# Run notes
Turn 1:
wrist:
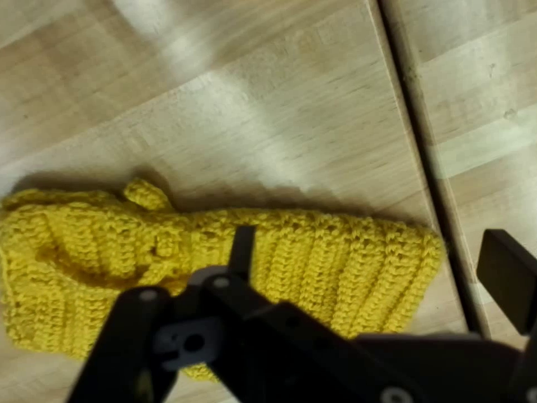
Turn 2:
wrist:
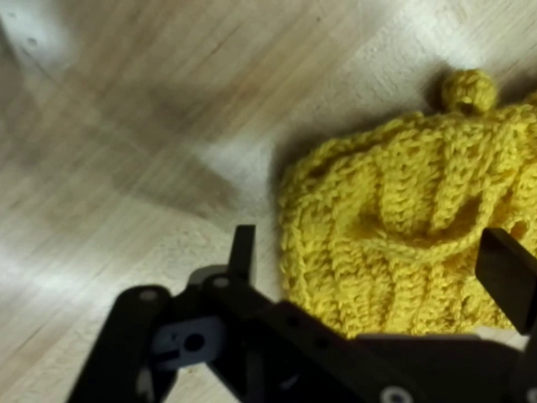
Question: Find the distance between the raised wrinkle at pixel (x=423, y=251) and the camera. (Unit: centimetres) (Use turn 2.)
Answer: Approximately 17.6 cm.

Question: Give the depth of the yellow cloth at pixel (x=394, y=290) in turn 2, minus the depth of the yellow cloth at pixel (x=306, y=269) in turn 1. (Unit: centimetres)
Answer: -8.2 cm.

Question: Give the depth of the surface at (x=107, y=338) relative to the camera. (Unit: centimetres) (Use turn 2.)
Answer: Approximately 9.4 cm.

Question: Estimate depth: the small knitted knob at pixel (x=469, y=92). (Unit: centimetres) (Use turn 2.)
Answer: Approximately 15.9 cm.

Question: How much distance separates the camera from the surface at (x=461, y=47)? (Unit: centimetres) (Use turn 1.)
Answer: Approximately 21.6 cm.

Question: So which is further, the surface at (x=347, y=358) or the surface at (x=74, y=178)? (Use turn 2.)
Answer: The surface at (x=74, y=178).

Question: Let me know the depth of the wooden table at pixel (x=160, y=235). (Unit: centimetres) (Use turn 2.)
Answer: Approximately 16.4 cm.

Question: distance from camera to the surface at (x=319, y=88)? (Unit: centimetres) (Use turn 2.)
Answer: Approximately 15.4 cm.

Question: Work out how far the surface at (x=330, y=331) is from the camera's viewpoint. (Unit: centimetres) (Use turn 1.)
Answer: Approximately 8.9 cm.

